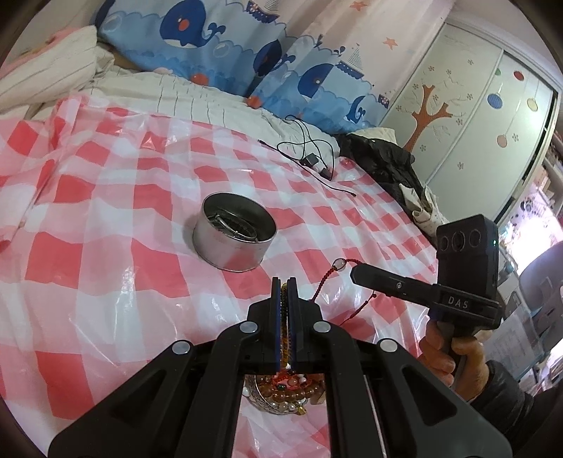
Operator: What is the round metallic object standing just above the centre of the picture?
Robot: A silver-coloured metal cup or container
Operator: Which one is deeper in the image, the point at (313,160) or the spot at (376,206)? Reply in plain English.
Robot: I think the point at (313,160).
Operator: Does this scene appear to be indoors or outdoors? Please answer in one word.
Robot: Indoors
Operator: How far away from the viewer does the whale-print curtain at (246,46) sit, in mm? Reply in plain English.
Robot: Its depth is about 726 mm.
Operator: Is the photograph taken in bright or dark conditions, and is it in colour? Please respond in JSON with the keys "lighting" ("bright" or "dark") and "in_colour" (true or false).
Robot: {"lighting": "bright", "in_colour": true}
